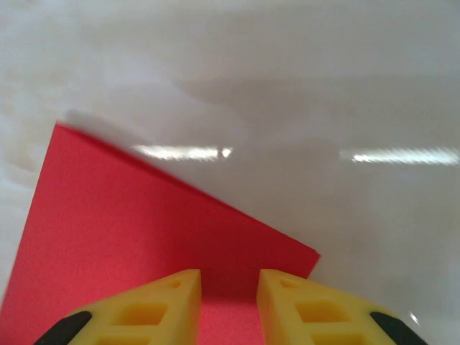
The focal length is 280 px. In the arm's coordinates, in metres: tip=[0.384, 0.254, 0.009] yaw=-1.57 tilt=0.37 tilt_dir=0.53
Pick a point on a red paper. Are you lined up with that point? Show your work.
Red paper: pixel (113, 226)
Spot straight below the gripper: (232, 281)
Offset right in the picture ≈ -0.042 m
Offset up in the picture ≈ 0.017 m
Picture right, in the arm's axes = (cos(yaw), sin(yaw)) = (cos(-1.57), sin(-1.57)) = (0.001, -1.000)
Picture up, in the arm's axes = (-sin(yaw), cos(yaw)) = (1.000, 0.001)
Move = offset right × picture right + offset up × picture up = -0.042 × (0.001, -1.000) + 0.017 × (1.000, 0.001) = (0.017, 0.042) m
Target = tip + move = (0.384, 0.254) + (0.017, 0.042) = (0.401, 0.296) m
Distance to move = √(0.017² + 0.042²) = 0.045 m
Lined up (within 0.02 m)? 0.045 ≥ 0.02, so no
